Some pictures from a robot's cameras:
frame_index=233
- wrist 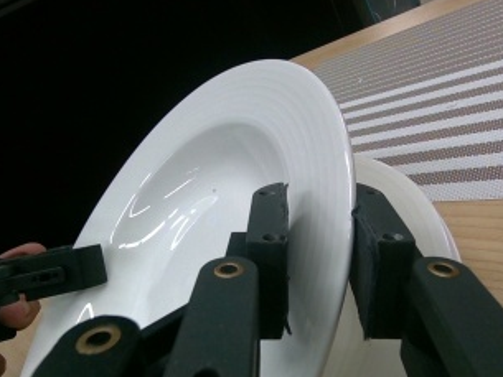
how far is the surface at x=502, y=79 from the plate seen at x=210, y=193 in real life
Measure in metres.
0.22
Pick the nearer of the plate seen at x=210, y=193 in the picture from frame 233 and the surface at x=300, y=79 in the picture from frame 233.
surface at x=300, y=79 in the picture from frame 233
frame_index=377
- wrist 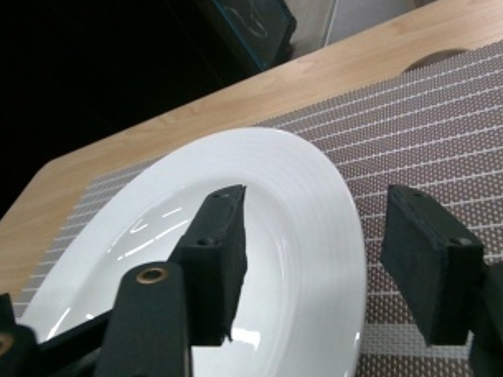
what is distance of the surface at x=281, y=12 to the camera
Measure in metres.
1.80
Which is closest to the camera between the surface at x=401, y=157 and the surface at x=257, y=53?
surface at x=401, y=157
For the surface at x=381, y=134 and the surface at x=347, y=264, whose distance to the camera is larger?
surface at x=381, y=134
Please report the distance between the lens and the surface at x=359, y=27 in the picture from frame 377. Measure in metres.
1.56
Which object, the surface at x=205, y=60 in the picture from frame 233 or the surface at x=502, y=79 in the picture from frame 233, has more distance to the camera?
surface at x=205, y=60 in the picture from frame 233
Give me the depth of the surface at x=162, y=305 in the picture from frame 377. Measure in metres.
0.06
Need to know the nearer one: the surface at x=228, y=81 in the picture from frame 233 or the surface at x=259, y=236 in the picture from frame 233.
surface at x=259, y=236 in the picture from frame 233
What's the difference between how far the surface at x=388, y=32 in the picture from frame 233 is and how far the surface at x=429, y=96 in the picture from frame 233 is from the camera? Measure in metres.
0.18
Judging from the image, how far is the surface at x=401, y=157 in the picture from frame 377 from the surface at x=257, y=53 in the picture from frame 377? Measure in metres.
1.49
